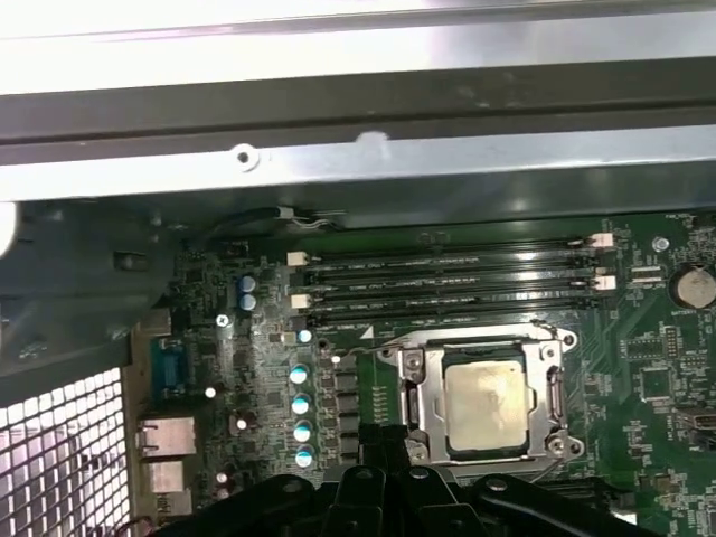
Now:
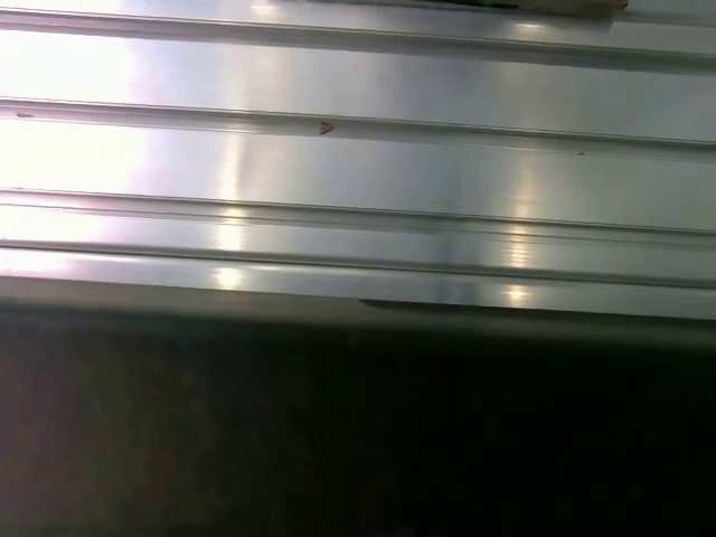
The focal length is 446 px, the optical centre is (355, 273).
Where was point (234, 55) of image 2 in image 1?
[344, 40]
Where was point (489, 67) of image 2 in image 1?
[539, 26]
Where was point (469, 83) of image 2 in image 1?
[525, 40]
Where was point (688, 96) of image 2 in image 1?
[694, 28]
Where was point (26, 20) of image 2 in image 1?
[182, 33]
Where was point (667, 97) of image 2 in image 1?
[678, 31]
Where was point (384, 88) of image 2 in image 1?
[462, 52]
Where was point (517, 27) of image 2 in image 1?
out of view
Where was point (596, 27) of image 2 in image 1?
out of view
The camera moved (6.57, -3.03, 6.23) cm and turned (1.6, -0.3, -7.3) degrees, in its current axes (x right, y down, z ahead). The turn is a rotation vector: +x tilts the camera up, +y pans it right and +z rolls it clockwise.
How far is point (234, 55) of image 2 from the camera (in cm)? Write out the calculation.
In image 1: (344, 40)
Lens distortion: small
Corrected for the turn = (344, 40) rotated by (-1.6, 0.3, 7.3) degrees = (375, 56)
Disparity in x = 375 - 234 = 141 px
Pixels from centre = 375 - 355 = 20 px
Depth = (focal length · move right - pixels from centre · move ahead) / disparity = (446 · 6.57 - 20 · 6.23) / 141 = (2930.22 - 124.6) / 141 = 2805.62 / 141 = 19.9 cm
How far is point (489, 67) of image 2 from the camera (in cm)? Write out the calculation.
In image 1: (539, 26)
Lens distortion: small
Corrected for the turn = (539, 26) rotated by (-1.6, 0.3, 7.3) degrees = (568, 66)
Disparity in x = 568 - 489 = 79 px
Pixels from centre = 568 - 355 = 213 px
Depth = (focal length · move right - pixels from centre · move ahead) / disparity = (446 · 6.57 - 213 · 6.23) / 79 = (2930.22 - 1326.99) / 79 = 1603.23 / 79 = 20.3 cm
